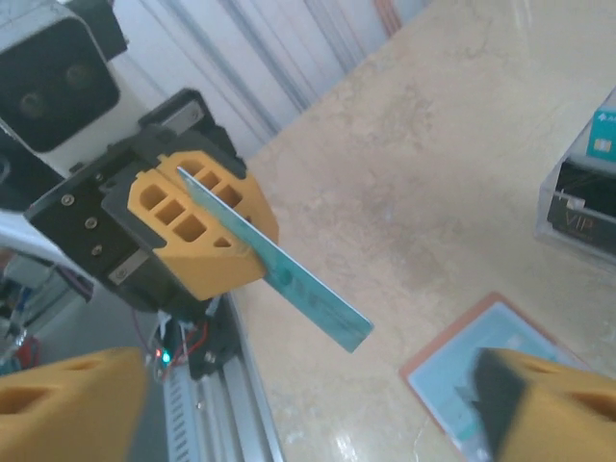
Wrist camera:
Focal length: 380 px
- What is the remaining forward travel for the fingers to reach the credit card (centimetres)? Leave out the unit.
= 4.8
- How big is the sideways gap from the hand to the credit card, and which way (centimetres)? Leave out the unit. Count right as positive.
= -0.7
